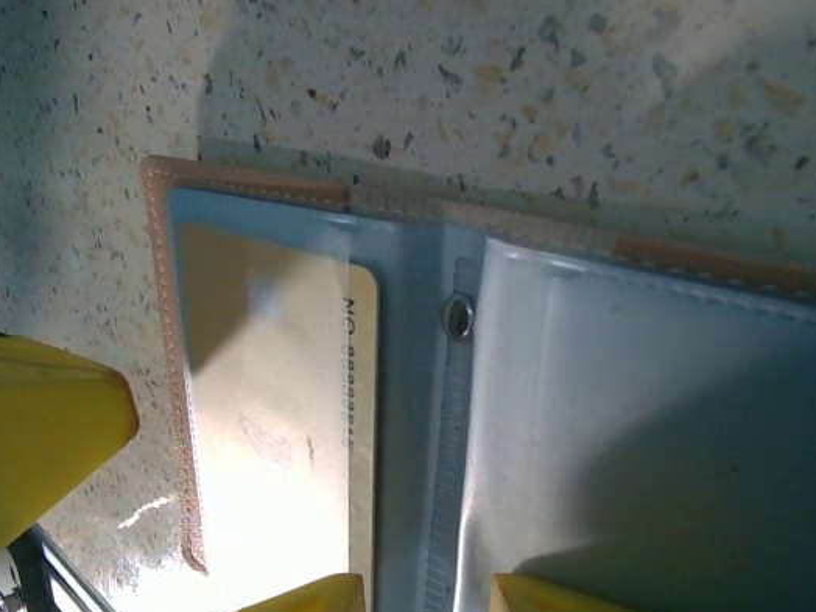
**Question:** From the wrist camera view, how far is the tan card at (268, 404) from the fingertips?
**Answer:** 4.5 cm.

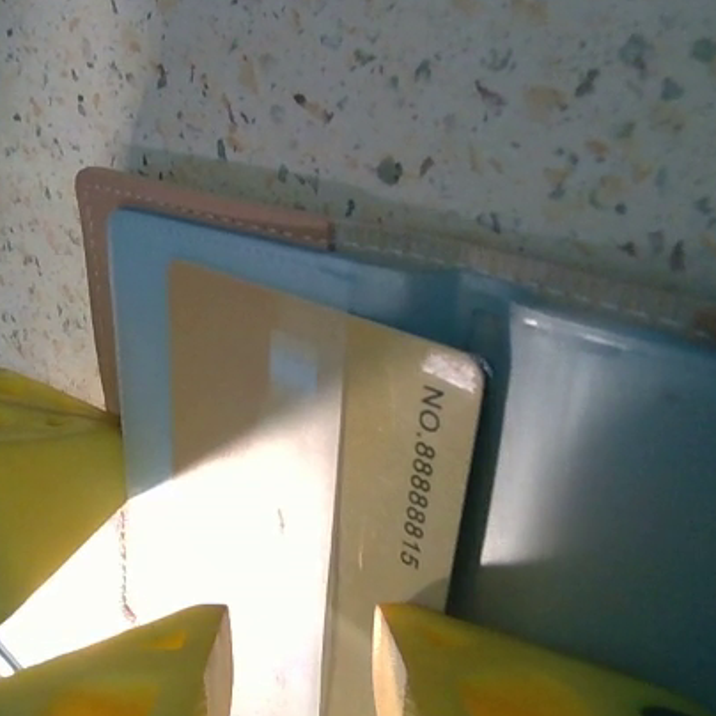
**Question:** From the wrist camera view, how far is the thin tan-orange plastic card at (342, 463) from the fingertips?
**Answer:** 2.4 cm.

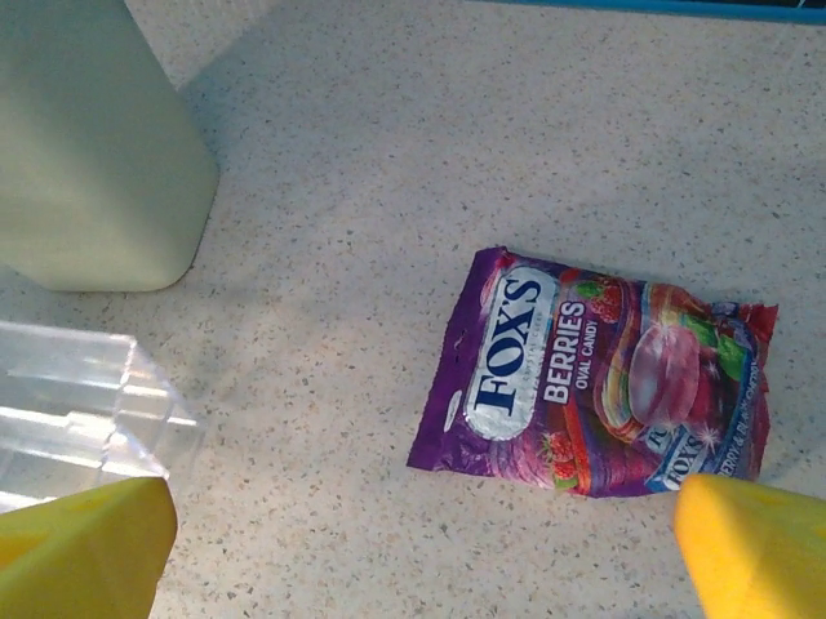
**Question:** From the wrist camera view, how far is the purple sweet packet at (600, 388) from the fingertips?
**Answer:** 16.4 cm.

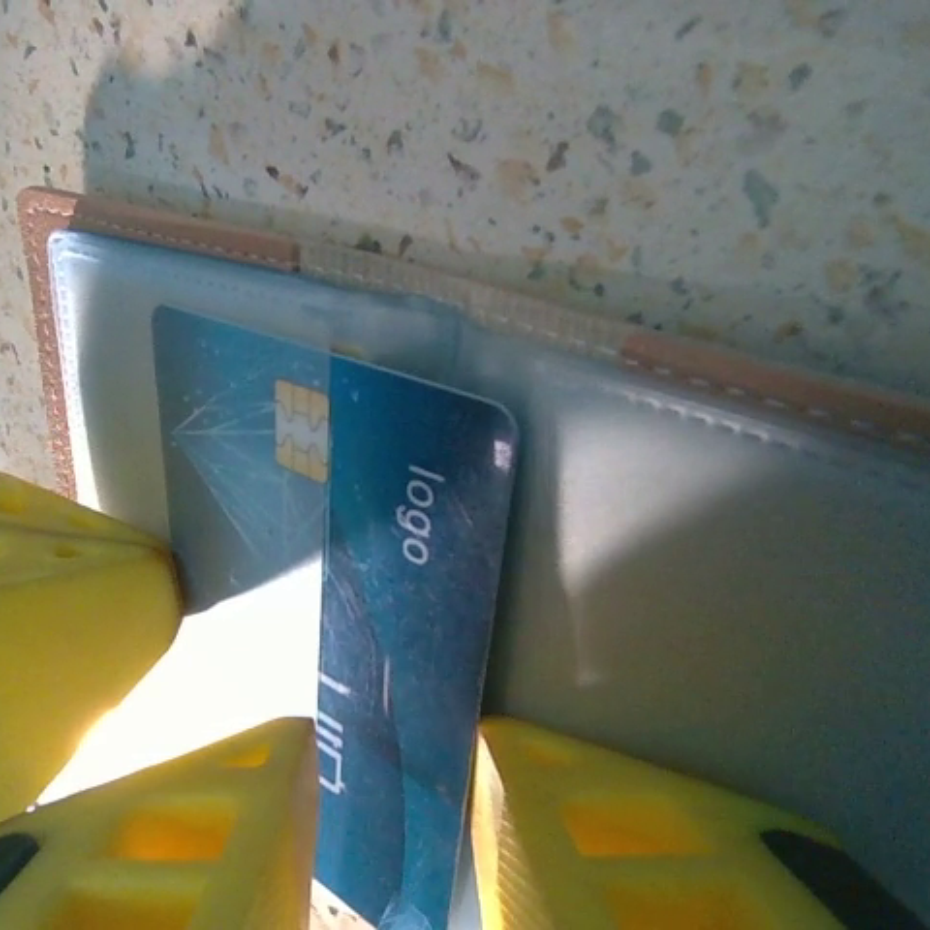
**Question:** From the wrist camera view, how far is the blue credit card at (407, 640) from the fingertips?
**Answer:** 1.5 cm.

